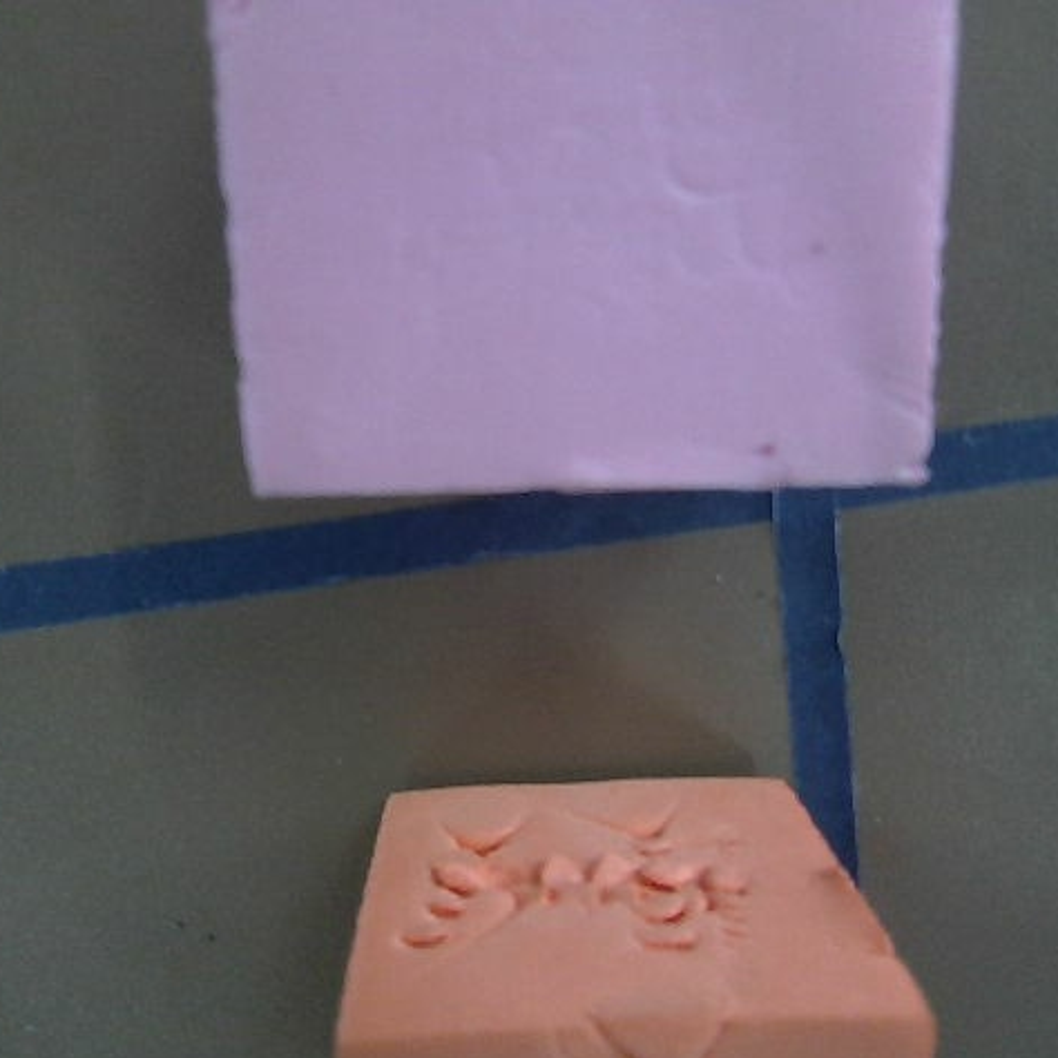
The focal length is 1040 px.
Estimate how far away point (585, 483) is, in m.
0.09
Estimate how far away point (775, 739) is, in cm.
16.6
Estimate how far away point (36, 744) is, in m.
0.16
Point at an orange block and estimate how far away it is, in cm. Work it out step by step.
Pixel: (675, 925)
Endpoints: (358, 925), (880, 925)
Size in the image = 880 - 358 = 522 px
Actual size ~ 5.9 cm
Depth = focal length * actual size / size in the image = 1040 * 5.9 / 522 = 11.8 cm
